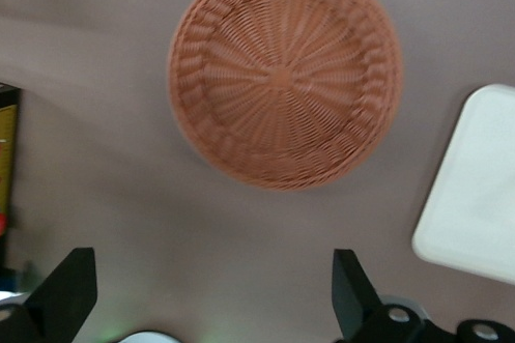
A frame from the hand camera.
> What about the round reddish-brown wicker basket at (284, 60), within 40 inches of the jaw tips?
Yes
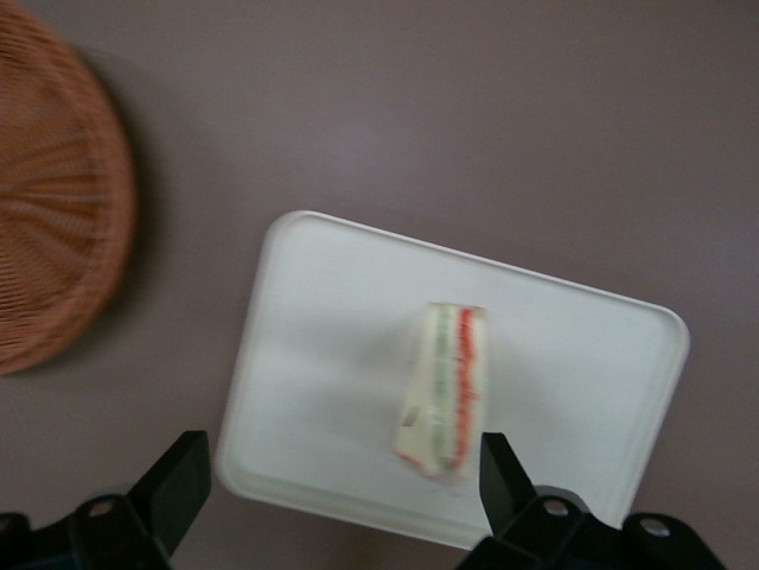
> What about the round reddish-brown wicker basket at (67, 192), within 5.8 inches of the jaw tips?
No
